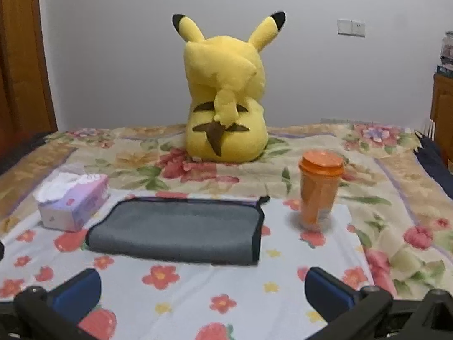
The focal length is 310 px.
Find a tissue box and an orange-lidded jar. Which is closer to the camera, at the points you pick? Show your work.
Tissue box: at (67, 213), depth ≈ 55.0 cm
Orange-lidded jar: at (322, 167), depth ≈ 48.5 cm
Depths: 48.5 < 55.0
Answer: orange-lidded jar
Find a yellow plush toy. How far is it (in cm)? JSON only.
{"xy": [225, 73], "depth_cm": 74.1}
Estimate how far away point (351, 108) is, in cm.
168.1
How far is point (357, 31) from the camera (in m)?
1.441
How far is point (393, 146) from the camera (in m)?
0.912
